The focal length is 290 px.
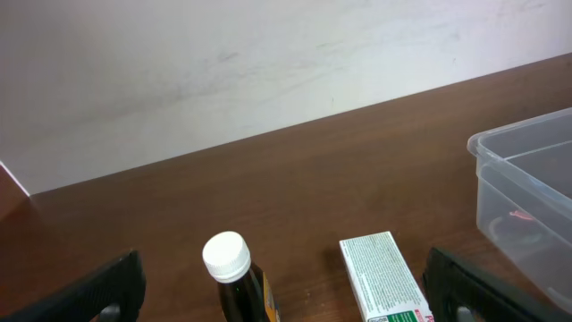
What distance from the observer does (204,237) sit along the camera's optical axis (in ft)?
1.286

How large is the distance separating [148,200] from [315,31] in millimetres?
443

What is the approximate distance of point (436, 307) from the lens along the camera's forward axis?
88mm

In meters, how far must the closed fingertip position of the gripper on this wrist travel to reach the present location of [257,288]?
0.115

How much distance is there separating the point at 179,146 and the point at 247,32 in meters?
0.284

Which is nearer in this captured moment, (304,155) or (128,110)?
(304,155)

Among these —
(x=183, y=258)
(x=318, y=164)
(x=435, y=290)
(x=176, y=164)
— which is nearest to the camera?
(x=435, y=290)

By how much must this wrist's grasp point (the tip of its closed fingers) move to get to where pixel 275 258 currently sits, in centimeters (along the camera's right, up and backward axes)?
(-1.2, -7.5, -23.5)

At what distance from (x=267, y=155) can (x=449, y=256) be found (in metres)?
0.479

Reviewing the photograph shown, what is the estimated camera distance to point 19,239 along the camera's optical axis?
1.658 ft

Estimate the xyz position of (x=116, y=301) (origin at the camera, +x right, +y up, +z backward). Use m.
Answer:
(-0.047, -0.039, -0.080)

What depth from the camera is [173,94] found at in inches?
23.28

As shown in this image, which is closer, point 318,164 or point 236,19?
point 318,164

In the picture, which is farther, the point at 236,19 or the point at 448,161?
the point at 236,19

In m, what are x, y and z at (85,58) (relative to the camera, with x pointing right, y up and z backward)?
(-0.382, 0.196, -0.544)

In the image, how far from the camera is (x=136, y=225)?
1.494 ft

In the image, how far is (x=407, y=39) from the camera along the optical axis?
1.915 ft

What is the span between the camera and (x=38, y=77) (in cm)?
55.2

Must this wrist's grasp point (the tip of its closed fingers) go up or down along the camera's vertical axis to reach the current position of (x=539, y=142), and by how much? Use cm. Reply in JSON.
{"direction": "up", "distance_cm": 5.2}

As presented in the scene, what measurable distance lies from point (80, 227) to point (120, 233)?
0.103 metres

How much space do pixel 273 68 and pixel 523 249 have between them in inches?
19.23

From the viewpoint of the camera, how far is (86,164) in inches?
25.37

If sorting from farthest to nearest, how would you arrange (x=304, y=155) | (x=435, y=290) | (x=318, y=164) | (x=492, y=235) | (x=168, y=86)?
(x=168, y=86), (x=304, y=155), (x=318, y=164), (x=492, y=235), (x=435, y=290)

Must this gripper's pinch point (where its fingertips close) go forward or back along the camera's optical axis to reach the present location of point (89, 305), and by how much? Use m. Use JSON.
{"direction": "back", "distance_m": 0.026}

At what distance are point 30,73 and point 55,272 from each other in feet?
1.282

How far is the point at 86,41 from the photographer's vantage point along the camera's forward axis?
53.2cm

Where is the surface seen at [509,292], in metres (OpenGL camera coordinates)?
(0.050, -0.029, -0.064)
